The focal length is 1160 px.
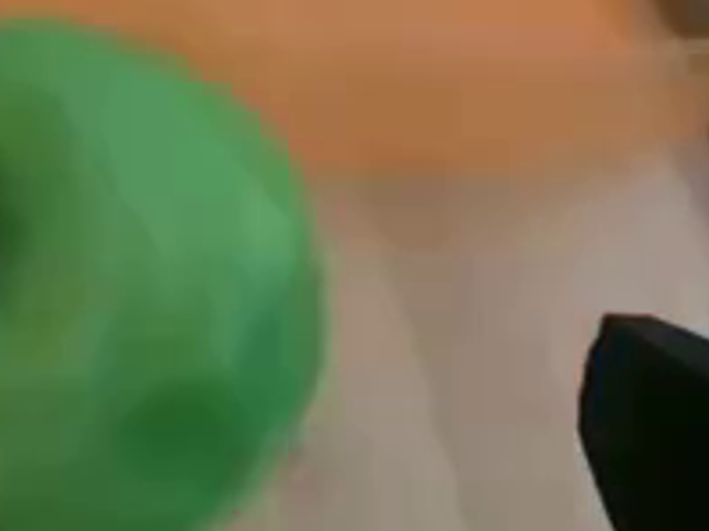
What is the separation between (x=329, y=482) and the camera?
242mm

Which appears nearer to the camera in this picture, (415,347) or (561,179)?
(415,347)

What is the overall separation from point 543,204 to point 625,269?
3.0 centimetres

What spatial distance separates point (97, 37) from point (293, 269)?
0.134ft

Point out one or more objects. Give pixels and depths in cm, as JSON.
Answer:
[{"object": "green apple", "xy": [44, 340], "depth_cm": 13.1}]

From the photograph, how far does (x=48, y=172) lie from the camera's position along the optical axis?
13.6cm

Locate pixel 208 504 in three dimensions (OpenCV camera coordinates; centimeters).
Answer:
(-1.9, 3.0, 14.9)

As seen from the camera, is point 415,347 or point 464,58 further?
point 415,347

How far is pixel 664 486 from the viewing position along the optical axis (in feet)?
0.338

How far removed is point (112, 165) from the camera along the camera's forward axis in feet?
0.454

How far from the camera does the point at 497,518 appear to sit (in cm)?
27.0

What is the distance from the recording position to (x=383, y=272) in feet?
0.899

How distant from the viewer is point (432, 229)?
0.291 m

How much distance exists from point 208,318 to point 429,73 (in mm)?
101

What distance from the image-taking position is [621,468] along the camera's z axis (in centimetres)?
10.9

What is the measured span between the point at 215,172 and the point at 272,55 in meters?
0.056

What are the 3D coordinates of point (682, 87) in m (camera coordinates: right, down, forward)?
(0.075, -0.043, 0.299)

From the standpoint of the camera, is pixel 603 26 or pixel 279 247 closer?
pixel 279 247
